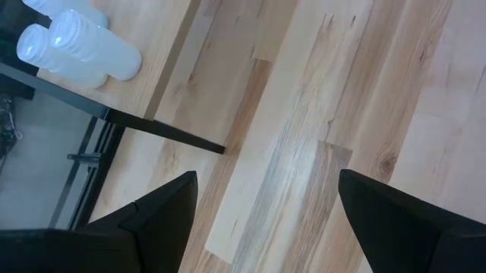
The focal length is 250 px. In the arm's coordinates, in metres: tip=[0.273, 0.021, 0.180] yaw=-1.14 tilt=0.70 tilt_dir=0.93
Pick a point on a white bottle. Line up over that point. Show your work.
White bottle: pixel (36, 52)
Where the gripper would land: (317, 194)
Error right in the image: about -0.184 m
Error up in the image: about 0.105 m
Image right, in the arm's axes = (cos(yaw), sin(yaw)) = (cos(-1.14), sin(-1.14)) = (0.418, -0.909)
Image up, in the arm's axes = (-sin(yaw), cos(yaw)) = (0.909, 0.418)
Move = error right * image right + error up * image up = -0.184 * (0.418, -0.909) + 0.105 * (0.909, 0.418) = (0.019, 0.211) m
Goal = tip + move = (0.273, 0.021) + (0.019, 0.211) = (0.292, 0.232) m
Length of the move = sqrt(0.019^2 + 0.211^2) = 0.212 m
Lined up before moving (within 0.02 m)? 0.212 >= 0.02, so no
